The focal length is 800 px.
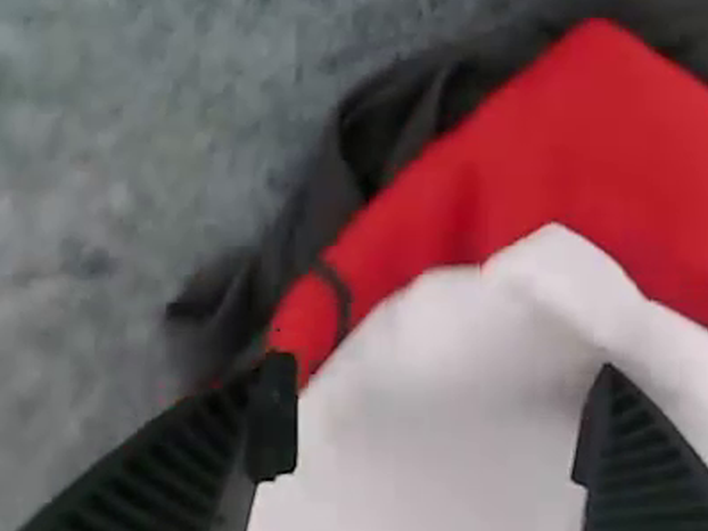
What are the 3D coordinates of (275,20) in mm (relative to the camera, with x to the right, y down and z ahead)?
(-17, -52, 169)

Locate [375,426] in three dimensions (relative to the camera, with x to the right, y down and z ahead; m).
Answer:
(0.004, 0.028, 0.141)

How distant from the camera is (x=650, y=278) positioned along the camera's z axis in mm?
126

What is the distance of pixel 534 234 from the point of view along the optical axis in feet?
0.429

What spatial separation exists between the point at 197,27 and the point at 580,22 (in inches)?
3.05

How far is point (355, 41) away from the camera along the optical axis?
0.170 m

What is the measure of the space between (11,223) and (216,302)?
4.7cm

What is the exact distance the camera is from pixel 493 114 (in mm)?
136

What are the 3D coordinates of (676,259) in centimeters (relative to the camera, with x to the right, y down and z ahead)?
(5.0, -0.1, 12.4)

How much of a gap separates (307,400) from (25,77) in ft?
0.294

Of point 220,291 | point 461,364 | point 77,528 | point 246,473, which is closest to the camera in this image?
point 77,528

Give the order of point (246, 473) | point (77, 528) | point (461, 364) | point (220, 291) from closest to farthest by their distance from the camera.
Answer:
point (77, 528)
point (246, 473)
point (461, 364)
point (220, 291)

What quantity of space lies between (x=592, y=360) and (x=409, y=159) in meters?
0.047

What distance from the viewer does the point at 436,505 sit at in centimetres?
14.2

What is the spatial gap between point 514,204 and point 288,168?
0.057 meters

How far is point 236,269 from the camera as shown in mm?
171

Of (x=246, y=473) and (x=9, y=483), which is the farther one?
(x=9, y=483)

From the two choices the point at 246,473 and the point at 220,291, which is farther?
the point at 220,291

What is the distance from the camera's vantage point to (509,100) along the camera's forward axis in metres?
0.135

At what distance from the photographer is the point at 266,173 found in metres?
0.170

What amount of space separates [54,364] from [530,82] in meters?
0.112

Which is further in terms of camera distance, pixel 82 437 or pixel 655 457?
pixel 82 437

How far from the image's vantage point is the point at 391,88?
15.0cm
